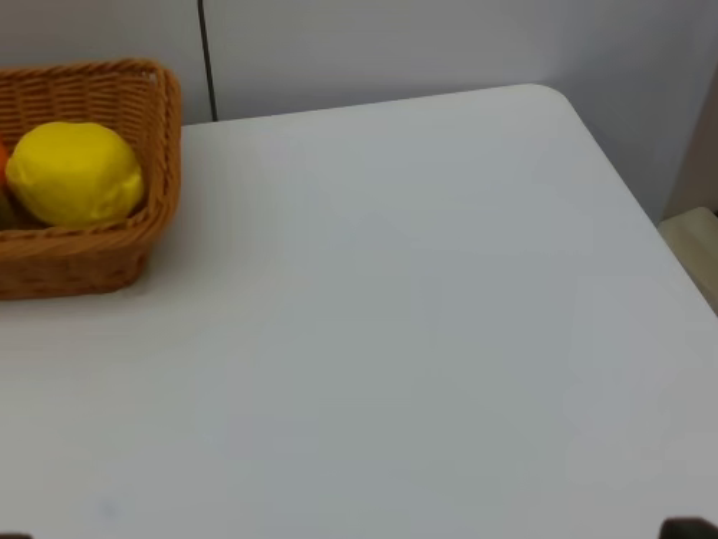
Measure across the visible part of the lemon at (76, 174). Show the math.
Actual span ≈ 7.9 cm
Edges: (6, 174), (141, 174)
Span in the image = 141 - 6 = 135 px
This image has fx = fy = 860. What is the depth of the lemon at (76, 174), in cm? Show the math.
Distance from the camera = focal length * actual span / span in the image = 860 * 7.9 / 135 = 50.3 cm
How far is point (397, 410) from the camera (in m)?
0.477
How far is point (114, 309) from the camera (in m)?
0.541
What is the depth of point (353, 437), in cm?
46.4
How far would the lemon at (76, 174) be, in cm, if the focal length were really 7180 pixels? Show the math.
Distance from the camera = focal length * actual span / span in the image = 7180 * 7.9 / 135 = 420.2 cm
